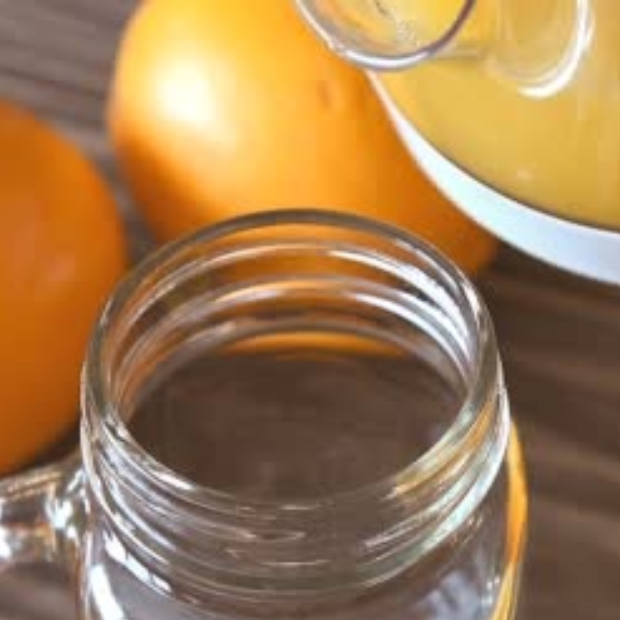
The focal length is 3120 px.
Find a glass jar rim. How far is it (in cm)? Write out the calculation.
Location: (304, 510)
Opposite edges: (84, 375), (500, 395)
Span in the image = √((500 - 84)² + (395 - 375)²) = 416 px
Real span ≈ 6.9 cm
Depth = focal length · real span / span in the image = 3120 · 6.9 / 416 = 51.8 cm
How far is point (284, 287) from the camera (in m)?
0.570
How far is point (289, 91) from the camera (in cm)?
62.0
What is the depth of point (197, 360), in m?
0.580
